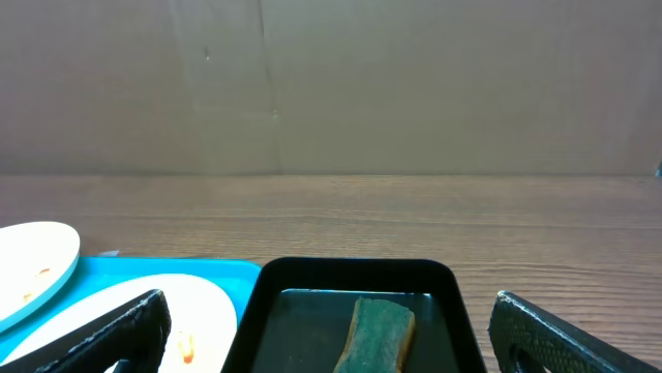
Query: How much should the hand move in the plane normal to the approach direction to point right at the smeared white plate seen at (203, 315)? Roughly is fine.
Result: 12 cm to the left; 17 cm down
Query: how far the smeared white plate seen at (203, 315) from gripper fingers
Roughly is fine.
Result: 27 cm
